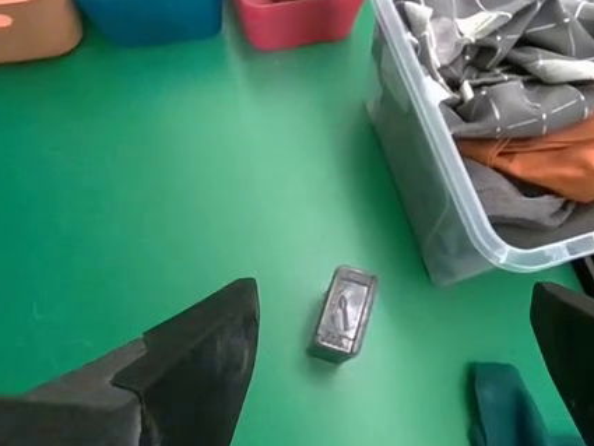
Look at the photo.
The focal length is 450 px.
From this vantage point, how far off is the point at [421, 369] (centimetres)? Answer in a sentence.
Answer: Looking through the camera, the point at [421, 369] is about 36.8cm away.
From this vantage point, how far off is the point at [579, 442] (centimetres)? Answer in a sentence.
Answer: Looking through the camera, the point at [579, 442] is about 33.5cm away.
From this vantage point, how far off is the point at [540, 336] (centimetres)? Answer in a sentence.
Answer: Looking through the camera, the point at [540, 336] is about 9.7cm away.
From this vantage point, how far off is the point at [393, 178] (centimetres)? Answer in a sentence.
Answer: Looking through the camera, the point at [393, 178] is about 42.7cm away.
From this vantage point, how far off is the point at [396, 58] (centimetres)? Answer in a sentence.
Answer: Looking through the camera, the point at [396, 58] is about 29.9cm away.
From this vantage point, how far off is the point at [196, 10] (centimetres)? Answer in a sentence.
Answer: Looking through the camera, the point at [196, 10] is about 43.9cm away.
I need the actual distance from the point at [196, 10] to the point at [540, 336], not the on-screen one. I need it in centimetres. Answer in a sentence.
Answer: The distance of the point at [196, 10] from the point at [540, 336] is about 43.6cm.
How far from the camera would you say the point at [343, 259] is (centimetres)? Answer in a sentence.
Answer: Relative to the camera, the point at [343, 259] sits at a depth of 40.0cm.
